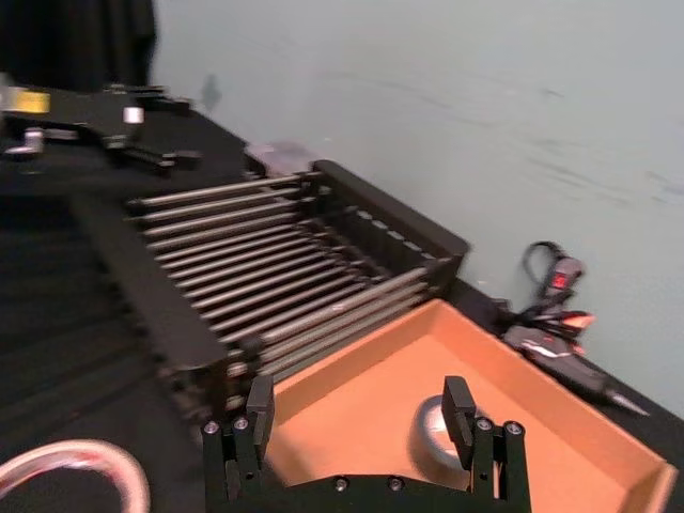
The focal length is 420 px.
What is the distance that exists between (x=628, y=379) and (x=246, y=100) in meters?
0.691

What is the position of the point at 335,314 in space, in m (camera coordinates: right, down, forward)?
(-0.007, 0.036, 0.291)

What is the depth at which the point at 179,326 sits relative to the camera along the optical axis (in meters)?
0.237

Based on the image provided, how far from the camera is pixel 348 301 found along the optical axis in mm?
299

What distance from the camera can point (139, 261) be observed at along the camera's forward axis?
0.918 feet

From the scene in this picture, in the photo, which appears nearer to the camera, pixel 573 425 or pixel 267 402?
pixel 267 402

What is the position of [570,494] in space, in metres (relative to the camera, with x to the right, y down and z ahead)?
(0.157, 0.161, 0.290)

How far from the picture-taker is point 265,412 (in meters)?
0.164

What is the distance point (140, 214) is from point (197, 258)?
7.0 centimetres

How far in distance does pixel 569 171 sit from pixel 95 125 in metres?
0.418

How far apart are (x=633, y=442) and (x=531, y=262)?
18.7cm

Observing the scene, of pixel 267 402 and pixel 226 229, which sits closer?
pixel 267 402

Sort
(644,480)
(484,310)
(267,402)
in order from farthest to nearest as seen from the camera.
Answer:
(484,310) > (644,480) > (267,402)

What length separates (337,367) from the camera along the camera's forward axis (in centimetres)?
30.7

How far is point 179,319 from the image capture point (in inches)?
9.51

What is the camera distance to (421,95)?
475 millimetres

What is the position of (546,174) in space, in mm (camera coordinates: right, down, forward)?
(190, -83, 394)

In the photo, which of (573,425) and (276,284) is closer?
(573,425)

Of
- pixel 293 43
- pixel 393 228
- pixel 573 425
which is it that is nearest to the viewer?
pixel 573 425

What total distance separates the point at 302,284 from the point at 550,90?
0.289m

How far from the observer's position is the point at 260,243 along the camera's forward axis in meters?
0.463

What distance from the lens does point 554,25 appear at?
358 millimetres

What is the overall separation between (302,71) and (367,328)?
0.443 meters
